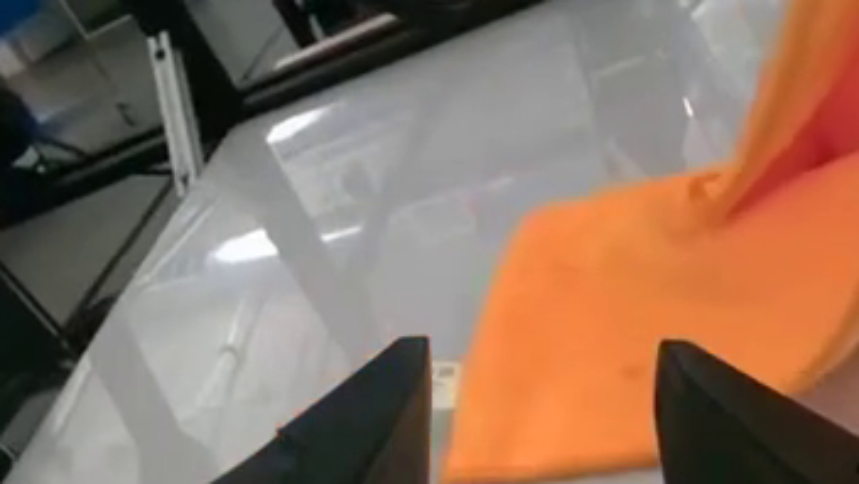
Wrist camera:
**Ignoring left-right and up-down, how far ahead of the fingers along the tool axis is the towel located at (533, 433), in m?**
Around 0.145m forward.

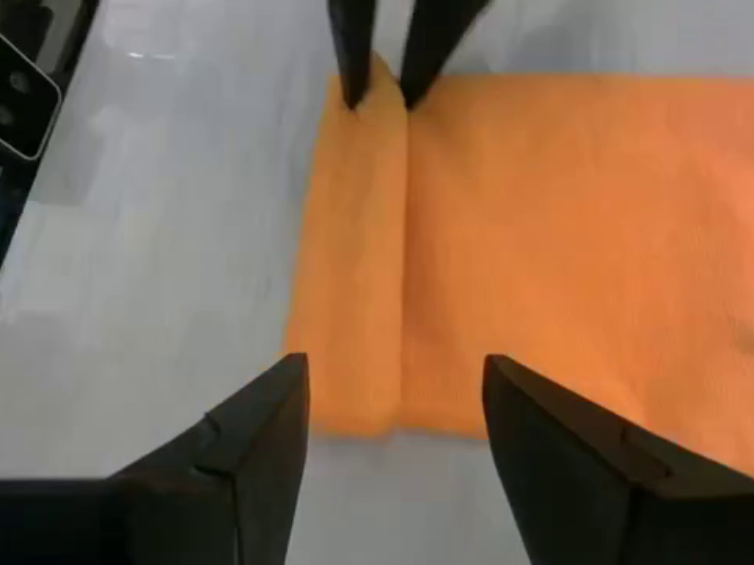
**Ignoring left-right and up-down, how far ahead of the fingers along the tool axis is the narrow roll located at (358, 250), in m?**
Around 0.086m forward.

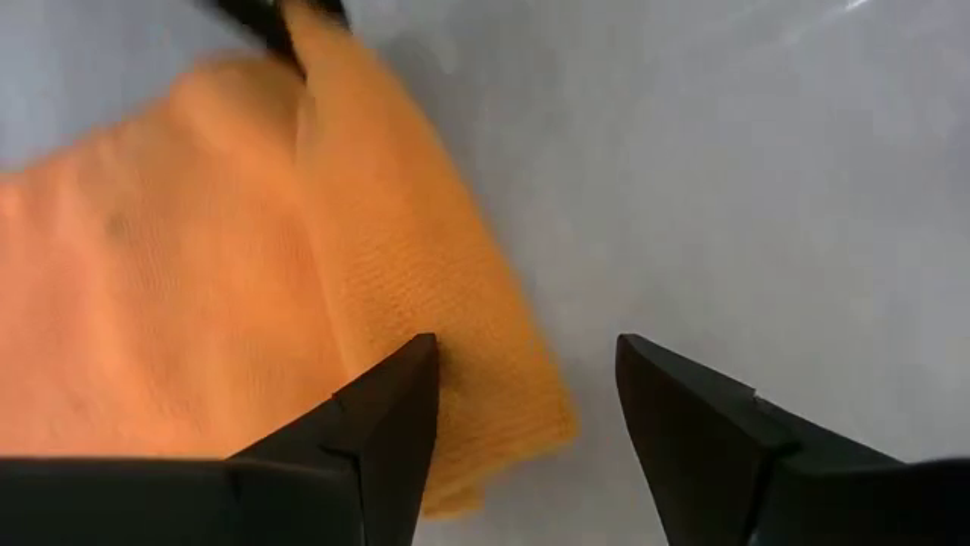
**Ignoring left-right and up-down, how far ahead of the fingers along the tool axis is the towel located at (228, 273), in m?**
Around 0.045m forward.

